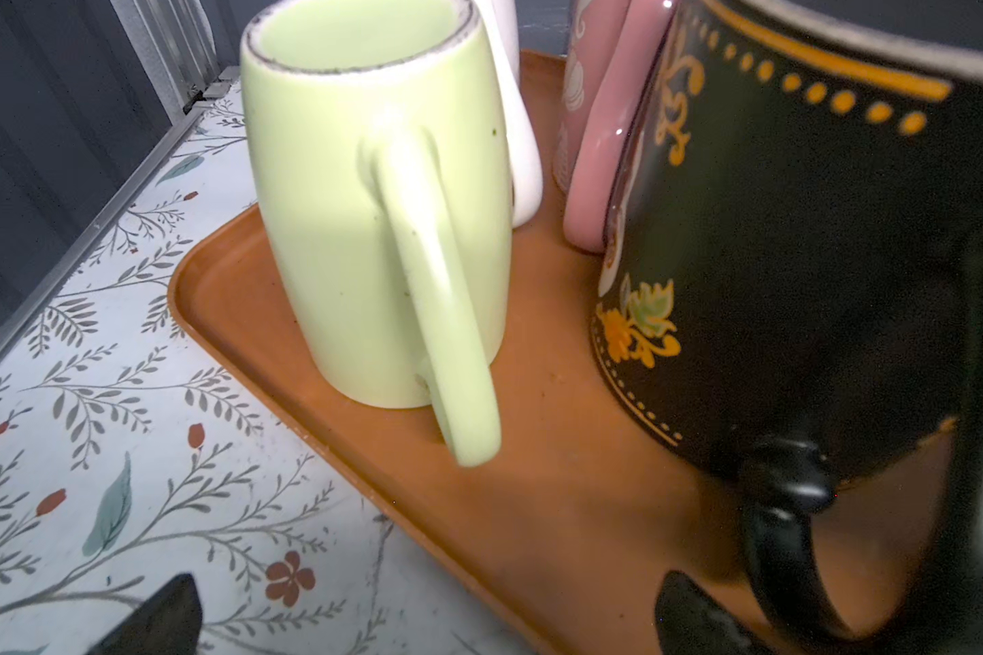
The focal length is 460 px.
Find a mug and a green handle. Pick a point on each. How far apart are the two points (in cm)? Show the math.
Mug: at (369, 86), depth ≈ 9.2 cm
Green handle: at (406, 174), depth ≈ 9.6 cm
Difference across the image ≈ 1.7 cm
Depth difference = 9.6 - 9.2 = 0.4 cm
Straight-line distance = √(difference across the image² + depth difference²) = √(1.7² + 0.4²) = 1.7 cm
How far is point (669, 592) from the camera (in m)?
0.090
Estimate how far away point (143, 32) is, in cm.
35.9
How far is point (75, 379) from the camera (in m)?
0.190
